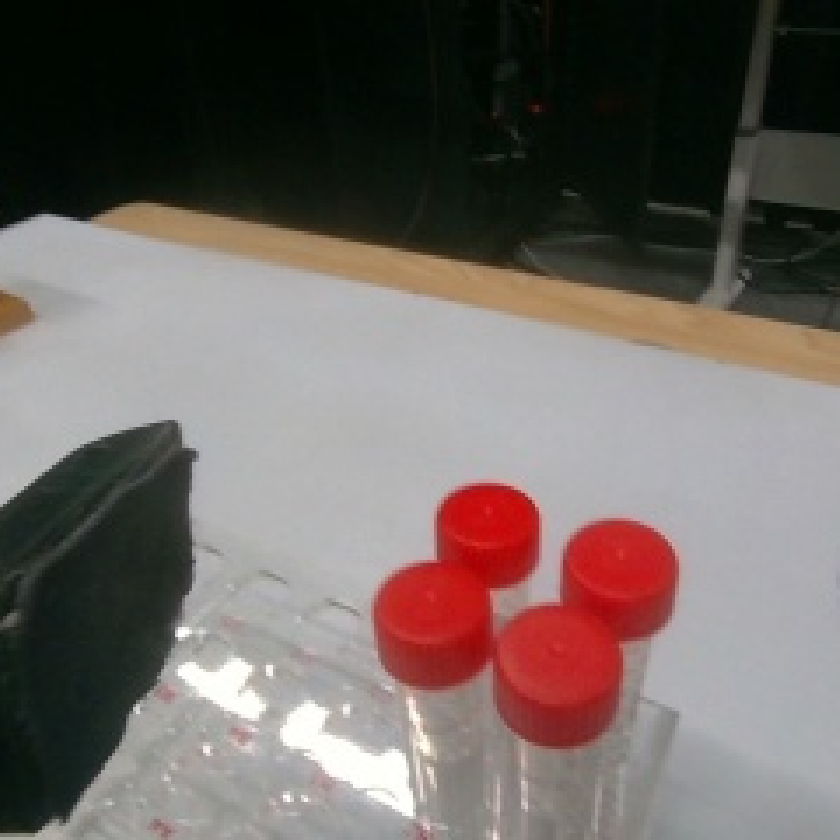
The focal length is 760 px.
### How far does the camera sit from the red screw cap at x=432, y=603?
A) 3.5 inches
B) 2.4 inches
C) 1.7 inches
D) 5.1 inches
D

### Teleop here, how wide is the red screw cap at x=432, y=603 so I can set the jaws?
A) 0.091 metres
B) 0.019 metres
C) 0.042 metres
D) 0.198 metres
B

